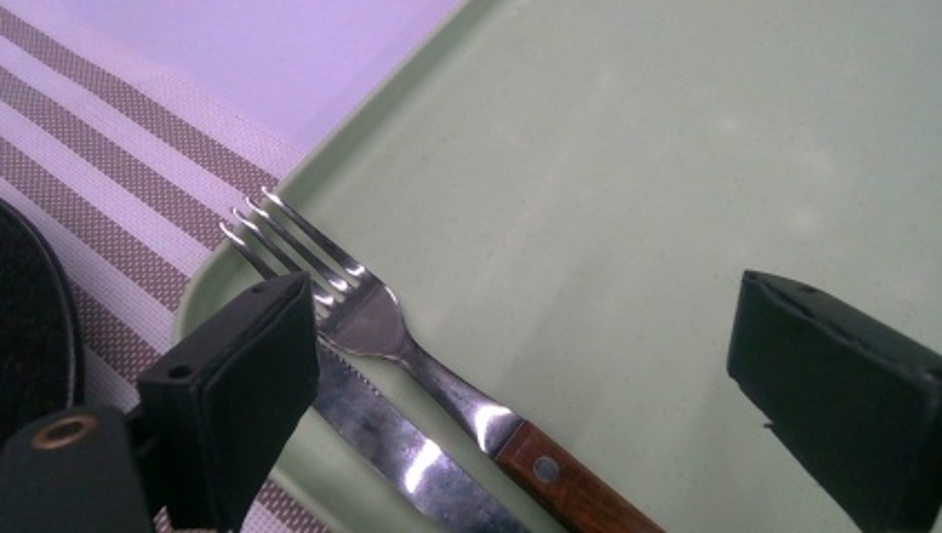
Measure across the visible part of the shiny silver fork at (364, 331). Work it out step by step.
Physical span ≈ 2.2 cm
Endpoints: (345, 352), (396, 300)
Span in the image = sqrt((396 - 345)^2 + (352 - 300)^2) = 73 px
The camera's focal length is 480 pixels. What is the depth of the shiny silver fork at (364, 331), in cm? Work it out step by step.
Depth = focal length * physical span / span in the image = 480 * 2.2 / 73 = 14.5 cm
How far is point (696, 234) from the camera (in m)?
0.156
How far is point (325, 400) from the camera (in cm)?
13.5
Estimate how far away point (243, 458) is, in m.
0.069
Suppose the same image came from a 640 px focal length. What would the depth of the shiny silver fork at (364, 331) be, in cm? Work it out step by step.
Depth = focal length * physical span / span in the image = 640 * 2.2 / 73 = 19.3 cm
